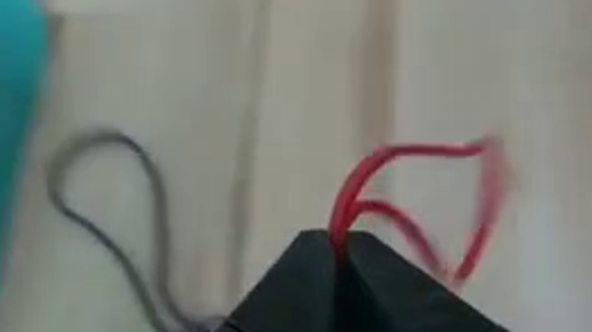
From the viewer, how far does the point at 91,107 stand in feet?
0.826

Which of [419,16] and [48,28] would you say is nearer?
[419,16]

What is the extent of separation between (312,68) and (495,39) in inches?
2.27

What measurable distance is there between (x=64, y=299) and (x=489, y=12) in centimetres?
16.1

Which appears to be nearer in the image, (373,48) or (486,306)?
(486,306)

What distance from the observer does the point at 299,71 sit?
238 millimetres

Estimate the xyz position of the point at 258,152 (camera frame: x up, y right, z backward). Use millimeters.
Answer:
(5, -12, -231)

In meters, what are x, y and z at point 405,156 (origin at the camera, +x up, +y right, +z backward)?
(0.003, 0.032, -0.220)

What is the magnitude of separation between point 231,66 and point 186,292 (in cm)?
7.6

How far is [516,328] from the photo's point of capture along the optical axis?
198mm

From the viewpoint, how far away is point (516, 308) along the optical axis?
0.199 m

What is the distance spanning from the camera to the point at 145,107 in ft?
0.809

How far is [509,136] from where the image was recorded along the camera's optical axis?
8.45 inches

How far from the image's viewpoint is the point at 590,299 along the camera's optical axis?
196 millimetres

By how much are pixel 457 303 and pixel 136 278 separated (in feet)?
0.531

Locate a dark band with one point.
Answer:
(116,211)

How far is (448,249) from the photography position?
208 mm
